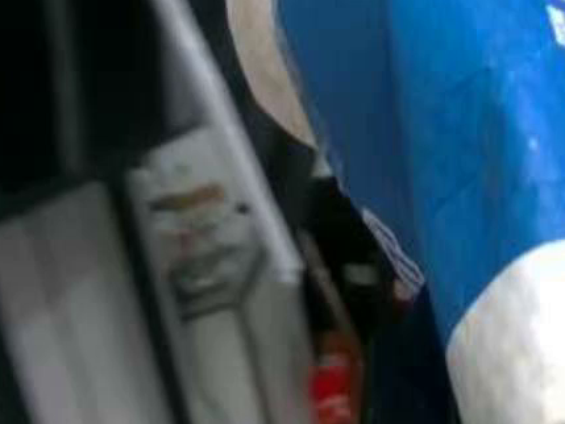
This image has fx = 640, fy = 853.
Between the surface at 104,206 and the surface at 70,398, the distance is 32cm.
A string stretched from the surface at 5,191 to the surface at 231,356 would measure 100cm.
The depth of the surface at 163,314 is 138cm.
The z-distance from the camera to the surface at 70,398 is 110cm.
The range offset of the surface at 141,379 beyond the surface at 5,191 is 47cm.
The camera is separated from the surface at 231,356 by 179cm.
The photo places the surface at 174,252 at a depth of 189cm.
